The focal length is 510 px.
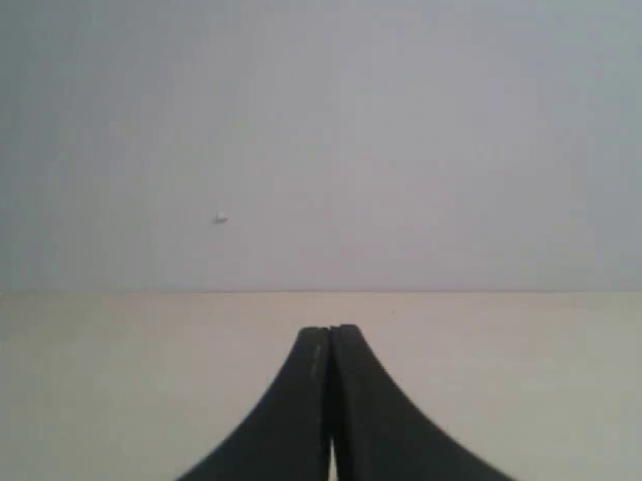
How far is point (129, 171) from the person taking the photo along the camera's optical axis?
2.713ft

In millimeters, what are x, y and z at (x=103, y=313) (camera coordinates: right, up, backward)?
(-348, -117, -822)

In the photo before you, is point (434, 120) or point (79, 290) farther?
point (79, 290)

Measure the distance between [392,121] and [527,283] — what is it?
0.28 metres

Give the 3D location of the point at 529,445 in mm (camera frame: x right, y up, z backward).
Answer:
(170, -167, -424)

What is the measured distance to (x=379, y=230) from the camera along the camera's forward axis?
71.6 cm

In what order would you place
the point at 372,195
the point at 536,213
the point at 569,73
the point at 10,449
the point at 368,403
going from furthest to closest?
the point at 372,195
the point at 536,213
the point at 569,73
the point at 10,449
the point at 368,403

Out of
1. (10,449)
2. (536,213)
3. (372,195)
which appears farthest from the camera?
(372,195)

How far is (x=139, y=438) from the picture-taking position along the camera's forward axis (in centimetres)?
51.3

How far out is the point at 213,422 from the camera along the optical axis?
515 millimetres

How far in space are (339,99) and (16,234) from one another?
2.259ft

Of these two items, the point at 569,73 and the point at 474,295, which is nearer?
the point at 569,73

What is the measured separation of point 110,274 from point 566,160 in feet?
2.48

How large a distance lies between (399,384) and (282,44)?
0.45 metres

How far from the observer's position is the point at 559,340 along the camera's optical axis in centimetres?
55.7

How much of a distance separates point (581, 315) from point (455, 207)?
19.5 cm

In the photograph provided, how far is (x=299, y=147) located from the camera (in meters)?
0.71

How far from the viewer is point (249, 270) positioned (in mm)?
813

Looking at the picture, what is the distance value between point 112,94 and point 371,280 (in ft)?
1.62

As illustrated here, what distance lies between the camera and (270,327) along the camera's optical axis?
68.8 cm

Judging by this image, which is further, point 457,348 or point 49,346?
point 49,346

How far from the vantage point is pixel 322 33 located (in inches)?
25.37

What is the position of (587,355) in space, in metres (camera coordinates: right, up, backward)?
(0.270, -0.116, -0.523)
